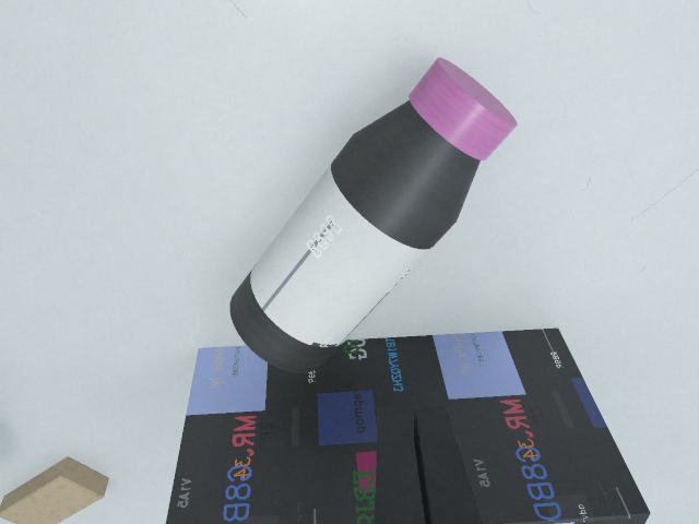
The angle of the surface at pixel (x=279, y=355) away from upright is 81 deg.
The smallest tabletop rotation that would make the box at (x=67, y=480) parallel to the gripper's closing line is 35 deg.
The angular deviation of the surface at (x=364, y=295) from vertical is 73 deg.
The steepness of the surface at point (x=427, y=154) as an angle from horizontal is 30 deg.
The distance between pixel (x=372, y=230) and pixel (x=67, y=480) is 0.215 m.
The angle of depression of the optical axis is 52 deg.
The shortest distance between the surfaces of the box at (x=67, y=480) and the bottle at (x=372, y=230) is 0.147 m.
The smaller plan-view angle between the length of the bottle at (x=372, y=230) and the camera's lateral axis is 55 deg.
